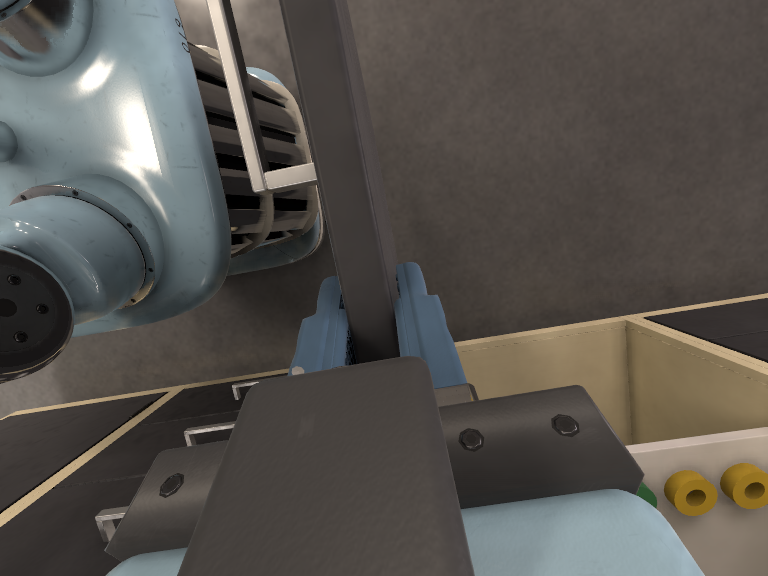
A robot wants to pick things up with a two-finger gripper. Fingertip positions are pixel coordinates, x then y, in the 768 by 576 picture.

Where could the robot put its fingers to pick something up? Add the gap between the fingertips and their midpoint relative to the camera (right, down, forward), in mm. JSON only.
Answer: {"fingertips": [[666, 508], [710, 473]], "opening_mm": 81, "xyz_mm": [446, 298, 490]}

